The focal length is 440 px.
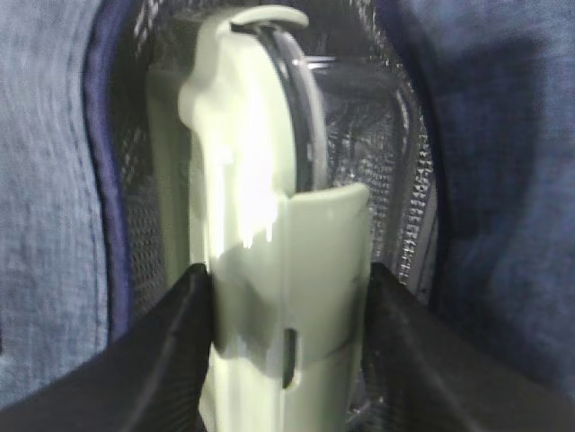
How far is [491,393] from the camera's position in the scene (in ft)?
0.211

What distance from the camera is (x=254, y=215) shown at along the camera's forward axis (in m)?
0.087

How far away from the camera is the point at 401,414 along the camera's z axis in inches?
3.23

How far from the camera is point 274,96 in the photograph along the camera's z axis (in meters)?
0.083

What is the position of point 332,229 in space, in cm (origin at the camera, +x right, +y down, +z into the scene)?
(0.9, 0.6, 8.8)

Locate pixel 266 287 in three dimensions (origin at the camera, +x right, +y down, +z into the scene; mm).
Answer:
(-5, 18, 90)

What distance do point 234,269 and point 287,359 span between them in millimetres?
23

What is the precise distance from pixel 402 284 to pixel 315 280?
0.025 metres

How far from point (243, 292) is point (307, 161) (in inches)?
1.27

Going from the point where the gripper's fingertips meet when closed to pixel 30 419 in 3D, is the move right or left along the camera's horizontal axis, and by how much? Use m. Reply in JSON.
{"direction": "left", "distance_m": 0.032}

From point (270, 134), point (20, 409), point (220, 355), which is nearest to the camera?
point (20, 409)

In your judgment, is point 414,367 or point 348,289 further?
point 348,289

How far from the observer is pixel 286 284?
3.46 inches

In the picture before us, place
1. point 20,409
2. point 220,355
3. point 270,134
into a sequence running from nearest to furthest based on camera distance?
point 20,409 → point 270,134 → point 220,355

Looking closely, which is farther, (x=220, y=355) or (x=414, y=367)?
(x=220, y=355)

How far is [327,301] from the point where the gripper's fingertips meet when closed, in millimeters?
31

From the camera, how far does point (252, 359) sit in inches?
3.91

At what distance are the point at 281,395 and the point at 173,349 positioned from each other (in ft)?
0.105

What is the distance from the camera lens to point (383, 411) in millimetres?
96

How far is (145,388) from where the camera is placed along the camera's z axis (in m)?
0.066

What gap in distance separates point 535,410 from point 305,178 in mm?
51

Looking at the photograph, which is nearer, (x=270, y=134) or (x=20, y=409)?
(x=20, y=409)

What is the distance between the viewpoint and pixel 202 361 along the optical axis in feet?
0.332

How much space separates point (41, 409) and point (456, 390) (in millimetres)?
58

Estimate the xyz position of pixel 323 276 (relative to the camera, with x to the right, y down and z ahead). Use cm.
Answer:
(0.7, 1.6, 9.0)

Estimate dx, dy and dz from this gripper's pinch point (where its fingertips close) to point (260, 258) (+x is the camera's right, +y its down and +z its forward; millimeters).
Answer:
(-5, -13, -32)
